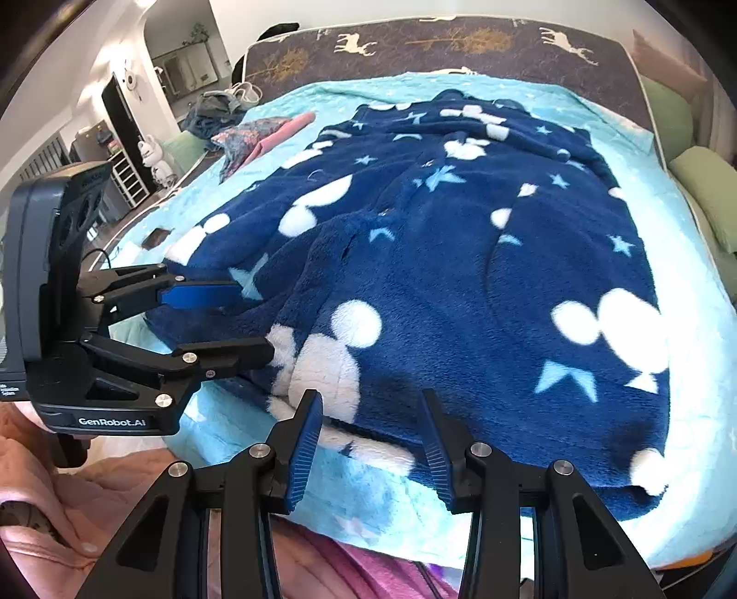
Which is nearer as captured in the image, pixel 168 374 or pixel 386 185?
pixel 168 374

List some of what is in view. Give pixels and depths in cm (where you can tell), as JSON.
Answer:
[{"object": "jacket", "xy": [461, 286], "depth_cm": 15.4}, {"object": "dark deer-print headboard", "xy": [438, 46]}]

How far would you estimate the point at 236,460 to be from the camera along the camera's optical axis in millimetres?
71

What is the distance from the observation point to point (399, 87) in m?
0.72

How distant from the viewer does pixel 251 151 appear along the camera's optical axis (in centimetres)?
58.4

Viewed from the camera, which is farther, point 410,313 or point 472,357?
point 410,313

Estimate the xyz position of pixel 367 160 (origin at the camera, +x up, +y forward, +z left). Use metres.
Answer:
(0.175, 0.268, 0.003)

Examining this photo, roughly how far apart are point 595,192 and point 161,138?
3.51 m

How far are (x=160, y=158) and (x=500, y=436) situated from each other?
3.63 m

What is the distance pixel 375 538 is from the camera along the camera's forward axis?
12.4 centimetres

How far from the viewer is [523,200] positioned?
0.18 metres

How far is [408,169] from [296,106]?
3.586 ft

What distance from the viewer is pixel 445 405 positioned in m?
0.12

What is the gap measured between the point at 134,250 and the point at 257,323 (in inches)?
29.64

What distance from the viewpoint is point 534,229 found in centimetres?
16.2

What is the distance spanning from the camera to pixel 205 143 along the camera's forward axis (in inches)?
39.69

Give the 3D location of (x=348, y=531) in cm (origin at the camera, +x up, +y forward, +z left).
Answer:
(-11.6, 12.9, 1.2)

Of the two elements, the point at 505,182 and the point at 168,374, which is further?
the point at 505,182
